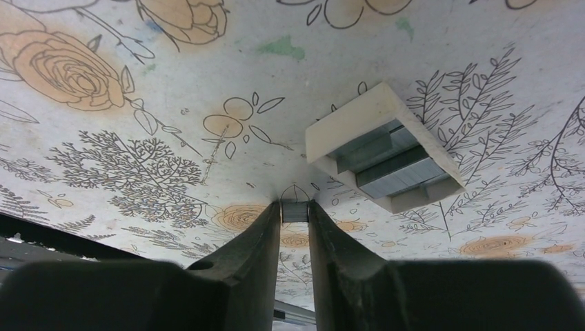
- I need to know which of the spot at pixel (43,26) and the spot at pixel (182,194) is farther from the camera. Answer in a sentence.
- Measured from the camera, the farther of the spot at pixel (43,26) and the spot at pixel (182,194) is the spot at pixel (182,194).
- Measured from the camera, is the spot at pixel (295,255) farther than the spot at pixel (248,209)?
- yes
- What is the Euclidean distance between the spot at pixel (465,168) and the spot at pixel (182,194)? I need it in inches. Answer in a sentence.
- A straight line from the spot at pixel (465,168) to the spot at pixel (182,194) would be 5 inches long.
- Estimate the distance between the camera and the spot at pixel (370,135). I need it in inches. Answer in a sentence.
- The distance between the lens and the spot at pixel (370,135) is 4 inches.
- How far off is the spot at pixel (283,58) from whoever took this picture? I need it in inches. Answer in a sentence.
- Judging by eye, the spot at pixel (283,58) is 3 inches from the camera.
- How far back from the lens is the spot at pixel (465,168)? I need it in inches. Answer in a sentence.
- The depth of the spot at pixel (465,168) is 5 inches.
